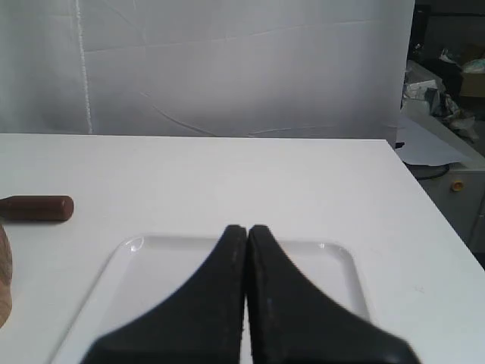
Is the tray at (152, 274) to your left, gripper-wise? Return JSON.
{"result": true}
With 0.1 m more along my pointing direction, would I still be short of the tray at (152, 274)? Return JSON.
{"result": true}
In the camera on the hand, the tray at (152, 274) is how much up or down from the gripper center line, in m? Return JSON. Positive means up.
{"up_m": -0.166}
